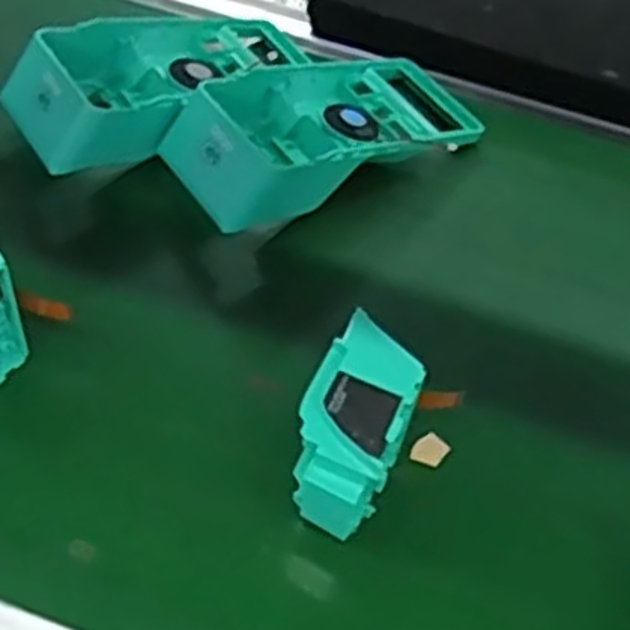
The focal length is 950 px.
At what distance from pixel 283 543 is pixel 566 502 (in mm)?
136

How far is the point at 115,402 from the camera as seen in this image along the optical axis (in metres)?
0.452

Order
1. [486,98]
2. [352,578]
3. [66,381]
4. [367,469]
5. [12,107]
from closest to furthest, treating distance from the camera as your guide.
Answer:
[367,469] < [352,578] < [66,381] < [12,107] < [486,98]

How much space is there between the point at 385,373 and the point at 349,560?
0.089 metres

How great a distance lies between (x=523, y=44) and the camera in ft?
2.025

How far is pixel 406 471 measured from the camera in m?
0.453

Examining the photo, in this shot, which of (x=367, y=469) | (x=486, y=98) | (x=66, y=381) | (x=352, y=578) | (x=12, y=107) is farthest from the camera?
(x=486, y=98)

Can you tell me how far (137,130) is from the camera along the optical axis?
0.521 metres

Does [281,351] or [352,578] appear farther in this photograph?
[281,351]

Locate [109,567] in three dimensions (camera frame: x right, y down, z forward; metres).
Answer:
(-0.090, 0.110, 0.410)

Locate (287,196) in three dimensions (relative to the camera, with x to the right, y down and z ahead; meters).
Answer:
(-0.015, -0.064, 0.512)

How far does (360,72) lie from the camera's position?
59.1cm

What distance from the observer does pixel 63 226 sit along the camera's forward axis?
51.6 cm

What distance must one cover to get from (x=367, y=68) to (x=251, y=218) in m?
0.153

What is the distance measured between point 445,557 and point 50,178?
300mm

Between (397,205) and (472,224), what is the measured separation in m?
0.045

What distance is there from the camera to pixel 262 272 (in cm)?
51.5

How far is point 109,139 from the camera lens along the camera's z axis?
0.516 m

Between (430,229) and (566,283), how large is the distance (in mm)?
82

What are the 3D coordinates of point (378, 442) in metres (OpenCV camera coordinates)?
(0.025, 0.050, 0.374)

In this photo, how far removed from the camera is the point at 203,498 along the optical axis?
42.5 centimetres

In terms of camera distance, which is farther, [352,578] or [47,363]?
[47,363]
